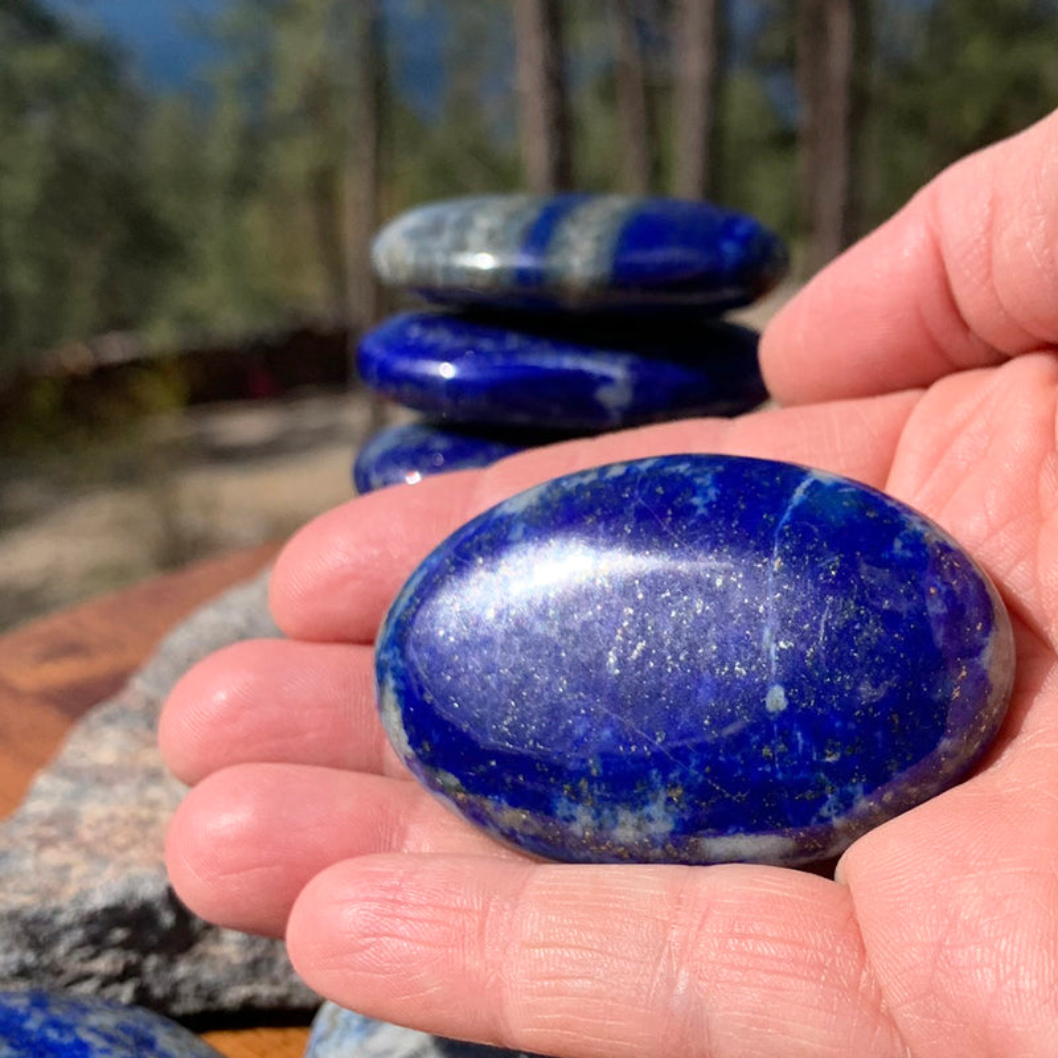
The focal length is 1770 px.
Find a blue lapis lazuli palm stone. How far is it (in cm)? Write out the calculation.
Pixel: (693, 661)
Opposite edges: (381, 677), (1011, 651)
Span in the image = sqrt((1011 - 381)^2 + (677 - 651)^2) = 631 px
Actual span: about 6.8 cm
Depth = focal length * actual span / span in the image = 1770 * 6.8 / 631 = 19.1 cm
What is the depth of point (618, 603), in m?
0.193
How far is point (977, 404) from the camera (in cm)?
23.5
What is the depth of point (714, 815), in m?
0.187
